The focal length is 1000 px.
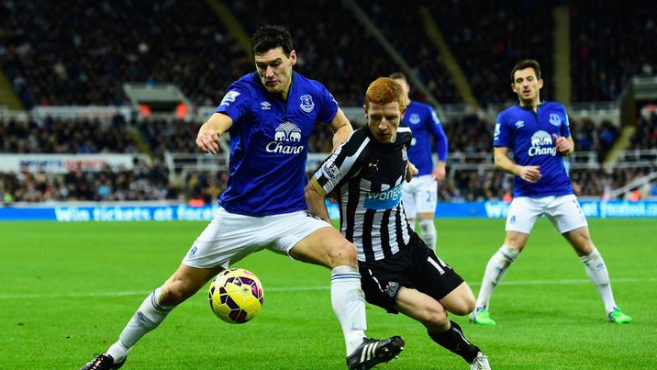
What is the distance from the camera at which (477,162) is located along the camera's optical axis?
4341cm

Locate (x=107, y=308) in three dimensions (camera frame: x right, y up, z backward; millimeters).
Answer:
(-2549, -1420, -11509)

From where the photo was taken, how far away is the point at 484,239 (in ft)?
77.2

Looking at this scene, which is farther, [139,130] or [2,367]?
[139,130]

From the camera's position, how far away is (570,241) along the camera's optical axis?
10448 millimetres

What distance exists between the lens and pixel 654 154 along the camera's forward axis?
4044cm

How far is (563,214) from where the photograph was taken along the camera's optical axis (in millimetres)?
10168

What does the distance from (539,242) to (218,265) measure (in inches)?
635

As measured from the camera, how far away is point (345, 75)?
4838cm

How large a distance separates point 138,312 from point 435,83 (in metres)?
43.3

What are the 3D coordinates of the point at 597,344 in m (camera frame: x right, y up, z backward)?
(2.32, -1.37, -8.55)

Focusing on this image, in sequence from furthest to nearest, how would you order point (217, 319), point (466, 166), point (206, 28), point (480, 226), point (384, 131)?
point (206, 28), point (466, 166), point (480, 226), point (217, 319), point (384, 131)

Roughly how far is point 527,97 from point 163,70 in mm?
39139

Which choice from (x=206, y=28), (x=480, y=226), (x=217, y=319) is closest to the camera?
(x=217, y=319)

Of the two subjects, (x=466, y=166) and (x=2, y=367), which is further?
(x=466, y=166)

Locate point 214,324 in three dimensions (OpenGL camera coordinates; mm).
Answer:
(-1157, -1413, -10088)

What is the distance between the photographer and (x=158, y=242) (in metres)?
22.9

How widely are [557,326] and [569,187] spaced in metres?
1.53

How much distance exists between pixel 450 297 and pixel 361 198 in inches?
36.7

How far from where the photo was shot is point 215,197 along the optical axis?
38863mm

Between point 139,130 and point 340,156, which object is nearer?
point 340,156

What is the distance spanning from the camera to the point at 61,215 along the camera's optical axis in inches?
1393

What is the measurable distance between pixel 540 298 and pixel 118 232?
17.4m
